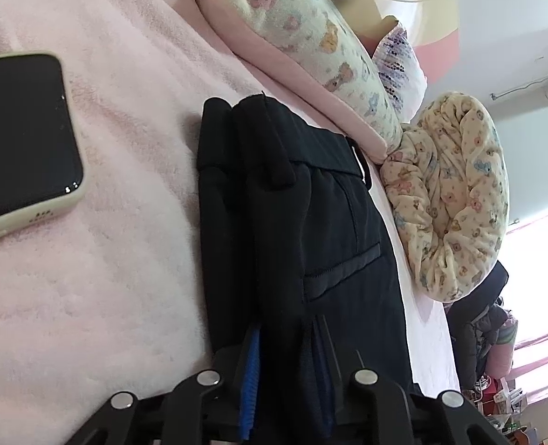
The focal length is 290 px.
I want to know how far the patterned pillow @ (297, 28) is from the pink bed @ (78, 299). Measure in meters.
Close to 0.26 meters.

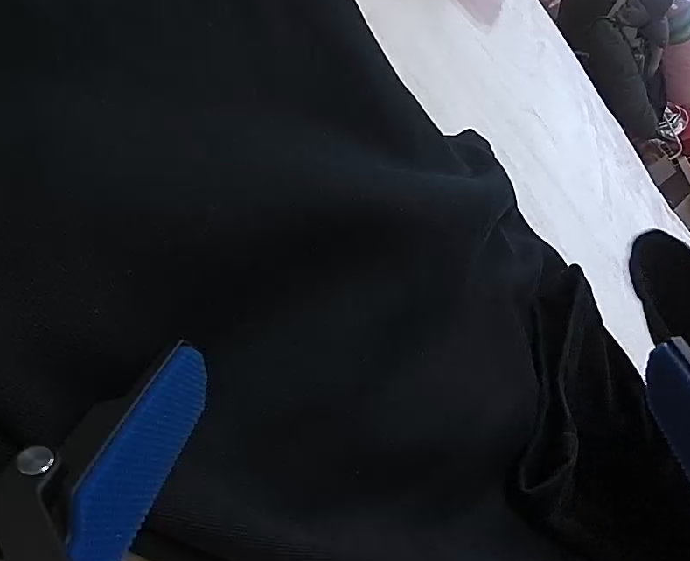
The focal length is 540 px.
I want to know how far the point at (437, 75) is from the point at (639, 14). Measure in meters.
Close to 1.41 meters.

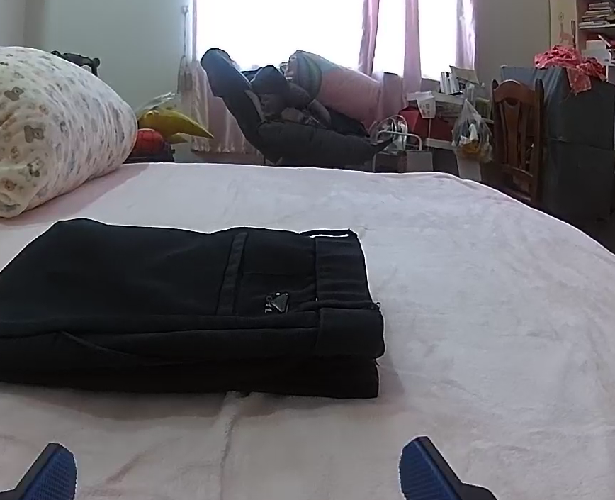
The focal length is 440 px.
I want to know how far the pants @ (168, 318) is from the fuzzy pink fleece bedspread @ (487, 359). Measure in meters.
Close to 0.26 meters.

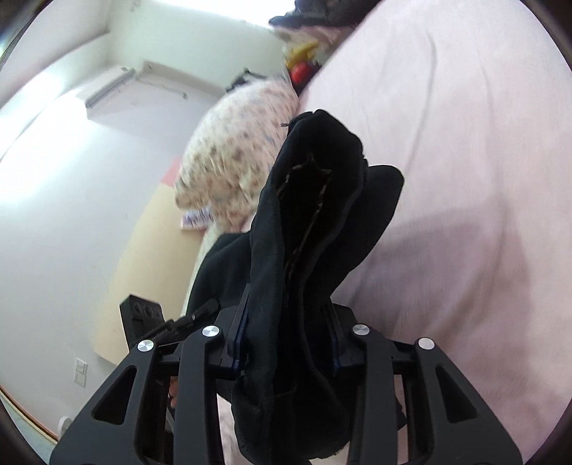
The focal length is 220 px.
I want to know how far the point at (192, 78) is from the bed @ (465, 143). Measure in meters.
Close to 2.75 meters.

